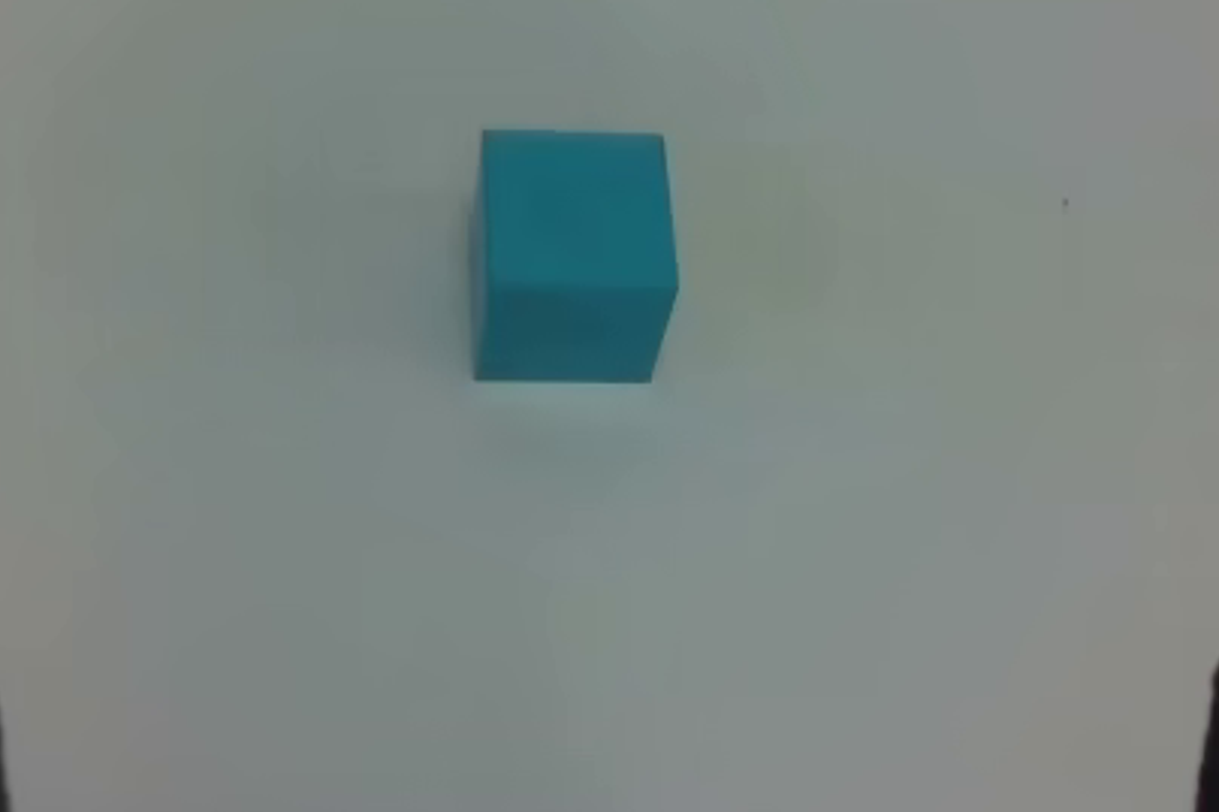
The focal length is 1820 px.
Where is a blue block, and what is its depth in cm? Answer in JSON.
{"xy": [571, 239], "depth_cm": 37.0}
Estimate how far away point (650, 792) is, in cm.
35.0
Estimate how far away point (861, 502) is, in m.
0.390
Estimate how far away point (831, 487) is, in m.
0.391
